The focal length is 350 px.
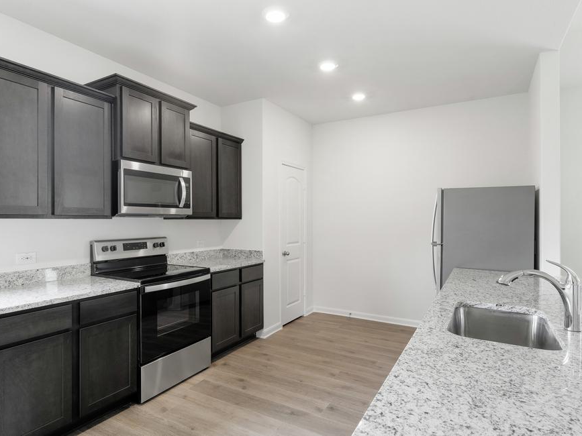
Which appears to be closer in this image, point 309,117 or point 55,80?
point 55,80

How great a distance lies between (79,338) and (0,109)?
1.44 metres

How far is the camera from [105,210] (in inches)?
103

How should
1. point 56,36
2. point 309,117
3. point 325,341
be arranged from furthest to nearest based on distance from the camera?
point 309,117, point 325,341, point 56,36

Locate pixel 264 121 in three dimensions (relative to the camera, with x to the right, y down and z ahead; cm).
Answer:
(-30, -111, 403)

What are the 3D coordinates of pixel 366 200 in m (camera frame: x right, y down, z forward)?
(1.01, -0.24, 4.68)

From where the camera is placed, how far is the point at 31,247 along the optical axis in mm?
2464

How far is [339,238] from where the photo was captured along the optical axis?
4.89 metres

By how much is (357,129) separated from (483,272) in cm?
252

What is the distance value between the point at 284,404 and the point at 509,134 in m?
3.62

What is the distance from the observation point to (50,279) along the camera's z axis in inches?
99.9

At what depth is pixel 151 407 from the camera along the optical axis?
2.49m

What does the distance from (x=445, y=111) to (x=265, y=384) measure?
360 centimetres

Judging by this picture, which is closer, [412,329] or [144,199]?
[144,199]

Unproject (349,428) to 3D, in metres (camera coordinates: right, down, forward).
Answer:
(0.38, 1.36, 2.27)

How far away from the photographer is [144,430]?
2.22m

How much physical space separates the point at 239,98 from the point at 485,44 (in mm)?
2429

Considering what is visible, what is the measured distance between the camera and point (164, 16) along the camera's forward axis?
2.35 meters

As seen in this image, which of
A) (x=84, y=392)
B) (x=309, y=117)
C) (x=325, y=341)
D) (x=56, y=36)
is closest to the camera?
(x=84, y=392)

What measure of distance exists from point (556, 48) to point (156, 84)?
138 inches

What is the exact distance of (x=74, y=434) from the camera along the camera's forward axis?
2163 mm

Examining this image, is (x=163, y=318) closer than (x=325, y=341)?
Yes

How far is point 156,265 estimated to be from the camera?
3304mm
